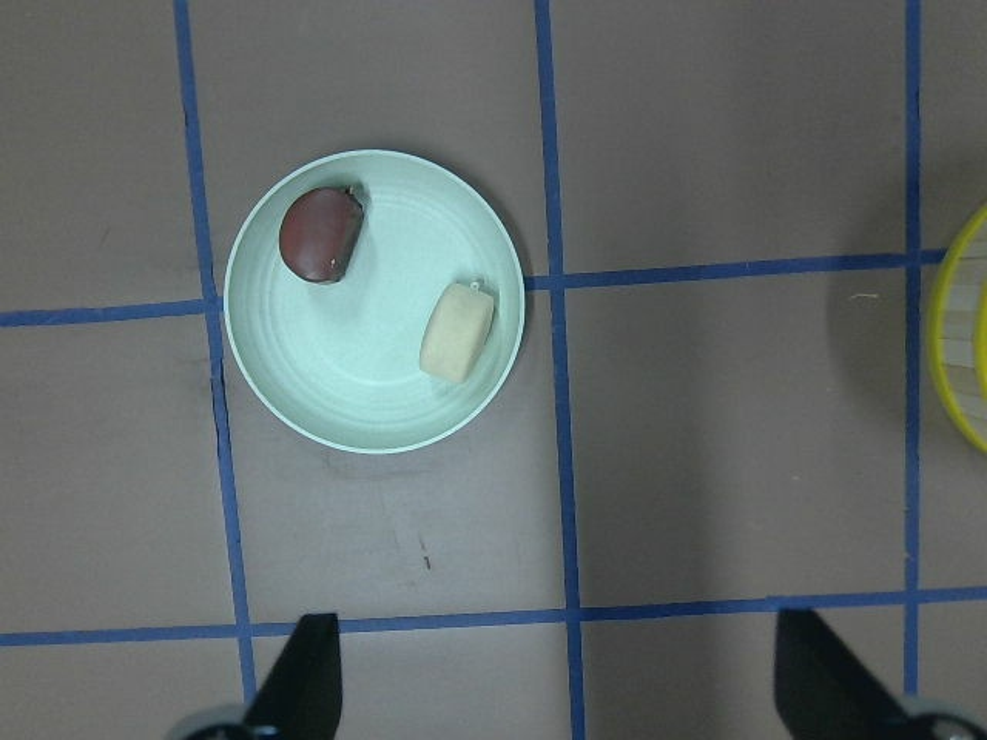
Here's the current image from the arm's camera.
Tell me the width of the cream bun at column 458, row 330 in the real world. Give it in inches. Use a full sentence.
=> The estimated width of the cream bun at column 458, row 330 is 1.6 inches.
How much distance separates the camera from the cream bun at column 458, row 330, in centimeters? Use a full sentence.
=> The cream bun at column 458, row 330 appears at a camera distance of 45.6 centimeters.
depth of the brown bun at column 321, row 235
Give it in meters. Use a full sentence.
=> The camera sees the brown bun at column 321, row 235 at a depth of 0.453 meters.
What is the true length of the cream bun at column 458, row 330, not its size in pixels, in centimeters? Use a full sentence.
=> At its longest, the cream bun at column 458, row 330 measures roughly 7.2 centimeters.
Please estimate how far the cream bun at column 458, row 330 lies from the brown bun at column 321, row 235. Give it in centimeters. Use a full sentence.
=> The real-world distance between the cream bun at column 458, row 330 and the brown bun at column 321, row 235 is approximately 10.6 centimeters.
